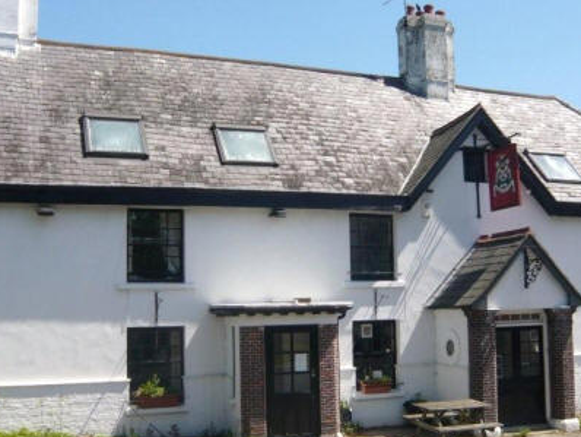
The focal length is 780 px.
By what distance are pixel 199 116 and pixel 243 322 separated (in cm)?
564

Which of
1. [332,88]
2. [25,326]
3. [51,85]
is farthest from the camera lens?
[332,88]

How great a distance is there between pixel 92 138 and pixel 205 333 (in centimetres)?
485

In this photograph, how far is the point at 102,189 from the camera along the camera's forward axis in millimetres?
15769

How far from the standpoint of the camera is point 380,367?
17.7 m

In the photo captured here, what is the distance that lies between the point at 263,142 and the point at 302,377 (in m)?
5.74

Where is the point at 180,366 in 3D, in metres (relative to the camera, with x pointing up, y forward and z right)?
(-3.07, 16.21, -2.29)

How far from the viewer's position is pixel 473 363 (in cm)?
1646

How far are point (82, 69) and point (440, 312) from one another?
33.9 feet

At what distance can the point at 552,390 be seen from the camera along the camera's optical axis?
17203mm

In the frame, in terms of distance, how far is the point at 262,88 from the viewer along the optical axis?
2049cm

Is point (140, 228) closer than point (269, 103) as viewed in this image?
Yes

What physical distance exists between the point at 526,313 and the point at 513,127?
6.64 m

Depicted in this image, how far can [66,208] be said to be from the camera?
15.8 meters

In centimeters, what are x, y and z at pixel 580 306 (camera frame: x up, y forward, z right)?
(-200, 1742, 661)

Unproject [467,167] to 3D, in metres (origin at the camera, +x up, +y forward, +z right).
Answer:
(1.26, 18.99, 4.37)

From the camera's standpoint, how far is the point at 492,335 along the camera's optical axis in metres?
16.4

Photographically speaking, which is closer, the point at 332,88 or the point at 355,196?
the point at 355,196

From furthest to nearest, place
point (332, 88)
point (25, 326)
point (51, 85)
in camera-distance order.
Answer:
1. point (332, 88)
2. point (51, 85)
3. point (25, 326)

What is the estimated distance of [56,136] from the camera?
1674 cm

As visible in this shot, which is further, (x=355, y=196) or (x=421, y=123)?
(x=421, y=123)

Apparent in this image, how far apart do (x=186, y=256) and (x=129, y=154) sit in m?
2.50

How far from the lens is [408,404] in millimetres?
17423
